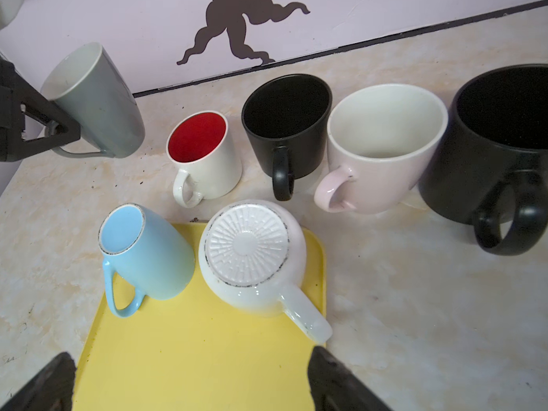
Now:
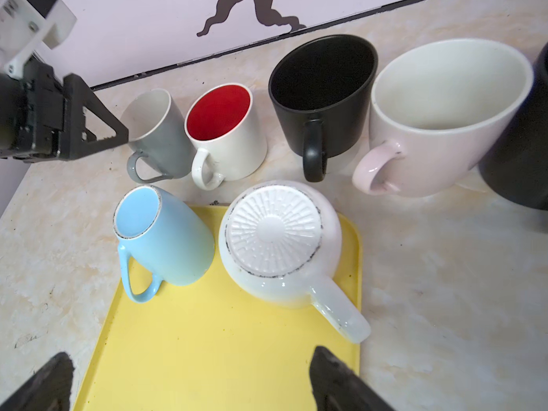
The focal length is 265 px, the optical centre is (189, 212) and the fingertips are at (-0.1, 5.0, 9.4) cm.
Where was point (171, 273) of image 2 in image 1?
[153, 287]
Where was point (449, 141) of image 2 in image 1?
[390, 167]
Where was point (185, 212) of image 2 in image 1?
[167, 229]
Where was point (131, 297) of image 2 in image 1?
[115, 312]
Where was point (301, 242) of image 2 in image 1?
[271, 254]
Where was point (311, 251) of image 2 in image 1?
[280, 262]
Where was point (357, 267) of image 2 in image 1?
[322, 277]
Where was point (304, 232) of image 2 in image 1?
[273, 246]
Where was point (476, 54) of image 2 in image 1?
[406, 97]
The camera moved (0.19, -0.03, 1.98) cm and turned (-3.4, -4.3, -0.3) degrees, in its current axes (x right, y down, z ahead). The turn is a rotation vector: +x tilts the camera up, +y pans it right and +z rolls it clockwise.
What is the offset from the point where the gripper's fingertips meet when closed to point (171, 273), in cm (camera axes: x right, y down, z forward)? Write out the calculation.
Match in image 1: (153, 287)
Lens distortion: small
With the camera's turn undone = (153, 287) rotated by (3.4, 4.3, 0.3) degrees = (173, 270)
Shift in y = 270 - 273 = -3 px, too small to triangulate
Depth: about 28.7 cm
Right of the camera: about -2.0 cm
Down from the camera: about 6.2 cm
From the fingertips = (right, down, depth) - fingertips = (-2.0, 6.2, 28.7) - (-0.1, 5.0, 9.4) = (-1.9, 1.2, 19.3) cm
If I closed now, would that point be between the fingertips? no
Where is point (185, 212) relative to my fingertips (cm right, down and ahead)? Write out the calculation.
Match in image 1: (167, 229)
Lens distortion: small
With the camera's turn undone = (167, 229) rotated by (3.4, 4.3, 0.3) degrees = (187, 213)
Shift in x = 187 - 185 = 2 px, too small to triangulate
Depth: about 26.5 cm
Right of the camera = (x - centre x) * depth / focal length = (185 - 189) * 26.5 / 265 = -0.4 cm
Down from the camera = (y - centre y) * depth / focal length = (212 - 212) * 26.5 / 265 = 0.0 cm
From the fingertips = (right, down, depth) - fingertips = (-0.4, 0.0, 26.5) - (-0.1, 5.0, 9.4) = (-0.3, -5.0, 17.1) cm
If I closed now, would that point be between the fingertips? no
